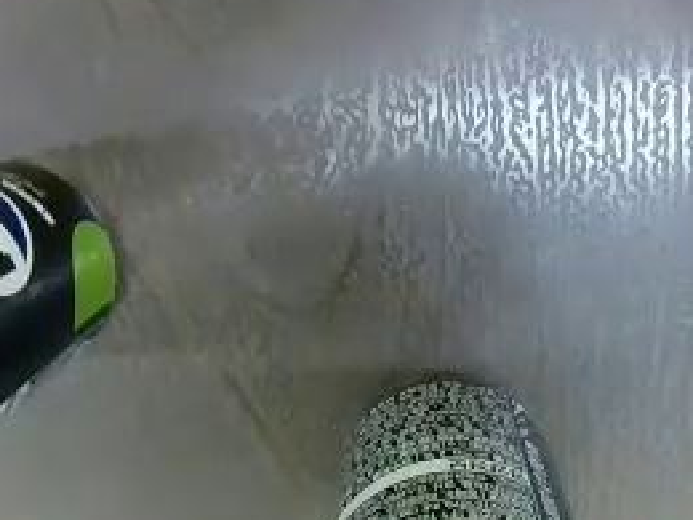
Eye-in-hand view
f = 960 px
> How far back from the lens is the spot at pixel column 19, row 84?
224 millimeters or so.
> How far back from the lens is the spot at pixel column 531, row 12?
216 millimeters or so.
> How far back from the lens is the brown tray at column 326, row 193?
226 millimeters or so.
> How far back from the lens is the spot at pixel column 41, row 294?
178 millimeters or so.
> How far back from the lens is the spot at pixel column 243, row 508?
243 millimeters or so.
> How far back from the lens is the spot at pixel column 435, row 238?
227 millimeters or so.
